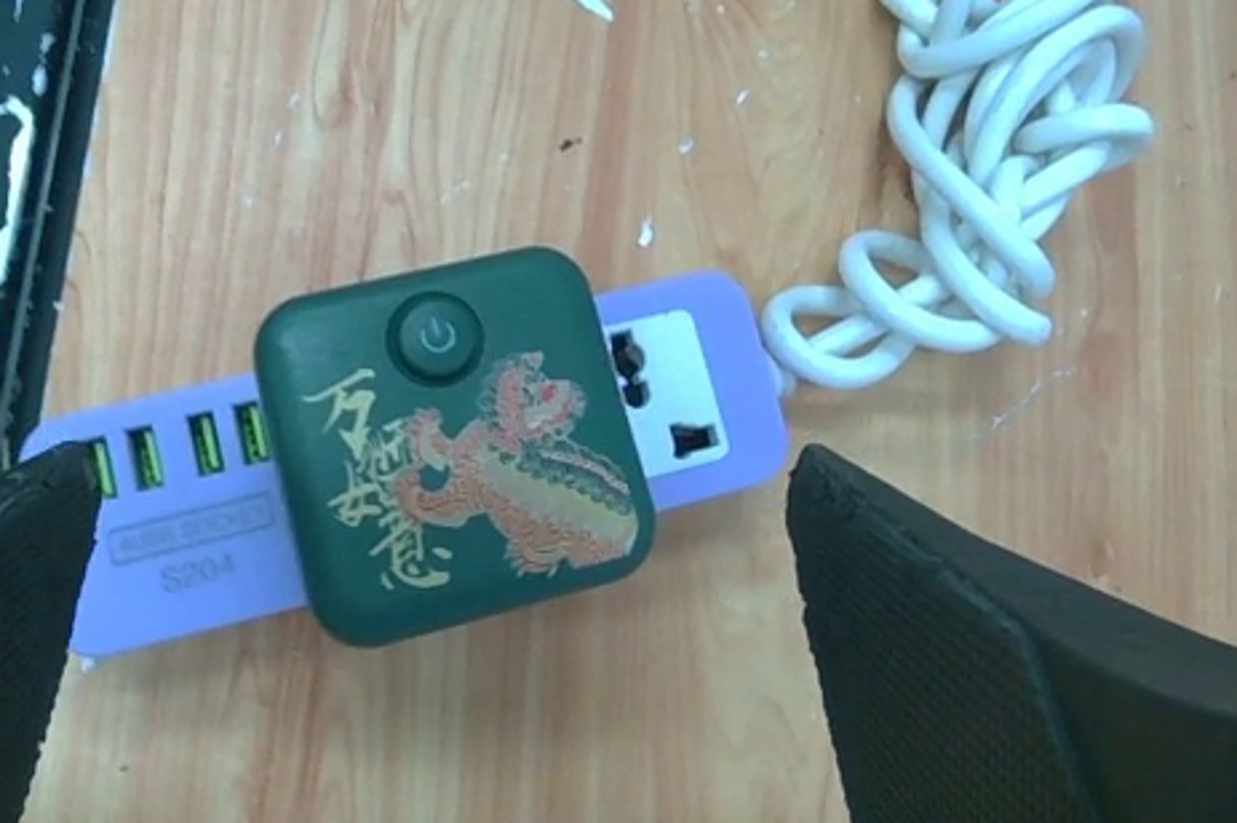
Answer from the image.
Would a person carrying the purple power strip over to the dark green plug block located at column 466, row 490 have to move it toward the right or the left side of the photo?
right
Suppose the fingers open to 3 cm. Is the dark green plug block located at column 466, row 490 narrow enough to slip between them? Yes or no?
no
